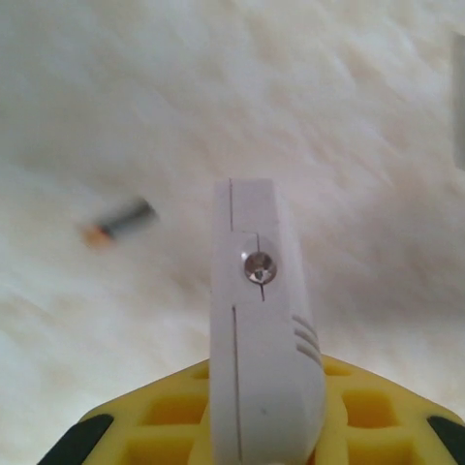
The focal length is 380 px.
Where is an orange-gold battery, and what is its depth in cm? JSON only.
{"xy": [108, 230], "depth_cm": 22.1}
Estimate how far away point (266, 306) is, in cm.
6.2
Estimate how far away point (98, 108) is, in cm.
22.7
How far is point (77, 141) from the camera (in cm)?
22.1
